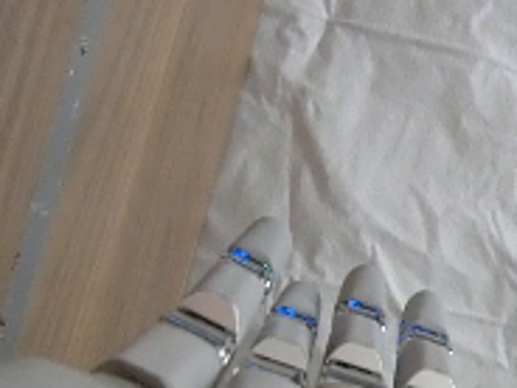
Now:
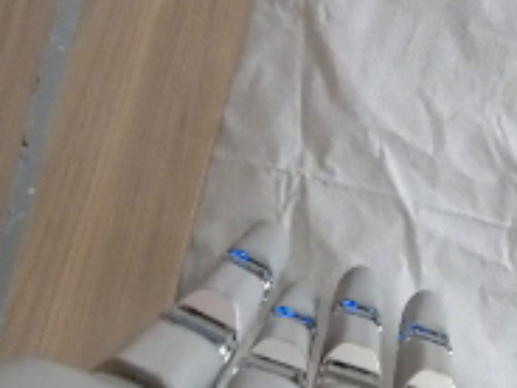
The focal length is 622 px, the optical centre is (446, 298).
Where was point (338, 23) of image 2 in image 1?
[327, 119]
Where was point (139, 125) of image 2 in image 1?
[121, 255]
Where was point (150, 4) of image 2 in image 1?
[136, 135]
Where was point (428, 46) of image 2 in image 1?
[420, 141]
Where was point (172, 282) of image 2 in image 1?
out of view
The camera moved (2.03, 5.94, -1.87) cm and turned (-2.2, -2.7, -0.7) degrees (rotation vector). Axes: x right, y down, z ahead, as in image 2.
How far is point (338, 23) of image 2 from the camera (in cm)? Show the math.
Match in image 1: (327, 119)
Lens distortion: small, but non-square pixels can throw off triangulation
Depth by eye: about 53.1 cm
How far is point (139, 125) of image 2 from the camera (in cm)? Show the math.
Match in image 1: (121, 255)
Lens distortion: small, but non-square pixels can throw off triangulation
Depth by eye: about 37.7 cm
